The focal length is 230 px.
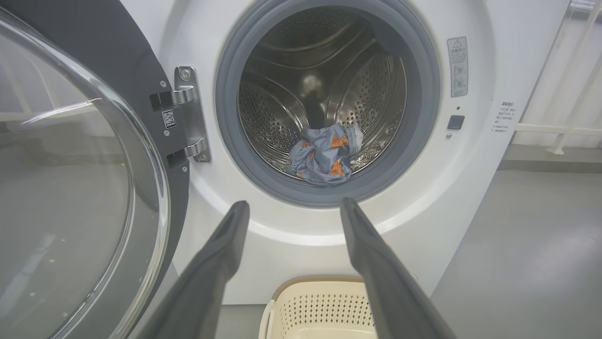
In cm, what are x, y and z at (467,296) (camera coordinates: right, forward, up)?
(44.7, 60.3, -31.4)

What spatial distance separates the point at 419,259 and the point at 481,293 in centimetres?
31.5

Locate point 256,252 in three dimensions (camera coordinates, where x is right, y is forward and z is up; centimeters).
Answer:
(-9.3, 45.5, -14.3)

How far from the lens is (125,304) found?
0.225 metres

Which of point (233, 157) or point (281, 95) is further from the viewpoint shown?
point (281, 95)

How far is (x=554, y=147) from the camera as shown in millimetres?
1439

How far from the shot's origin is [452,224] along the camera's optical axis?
1.439ft

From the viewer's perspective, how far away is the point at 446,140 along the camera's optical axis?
370mm

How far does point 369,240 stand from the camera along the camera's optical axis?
7.7 centimetres

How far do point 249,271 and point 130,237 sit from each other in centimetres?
28.1

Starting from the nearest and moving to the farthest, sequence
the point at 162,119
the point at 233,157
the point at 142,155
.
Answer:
1. the point at 142,155
2. the point at 162,119
3. the point at 233,157

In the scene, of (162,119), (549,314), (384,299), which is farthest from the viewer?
(549,314)

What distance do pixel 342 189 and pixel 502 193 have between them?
1115mm

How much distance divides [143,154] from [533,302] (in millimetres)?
929

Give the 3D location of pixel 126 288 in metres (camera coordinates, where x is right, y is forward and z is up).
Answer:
(-0.188, 0.233, -0.114)

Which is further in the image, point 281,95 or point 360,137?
point 281,95

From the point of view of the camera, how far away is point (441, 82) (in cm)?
32.7

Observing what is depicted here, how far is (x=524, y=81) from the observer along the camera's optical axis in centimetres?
30.9

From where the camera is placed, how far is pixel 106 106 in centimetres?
16.2

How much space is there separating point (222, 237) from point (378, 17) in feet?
1.085

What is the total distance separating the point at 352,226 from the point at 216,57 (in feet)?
1.039

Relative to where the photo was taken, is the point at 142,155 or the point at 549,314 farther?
the point at 549,314

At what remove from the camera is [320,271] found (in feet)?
1.601
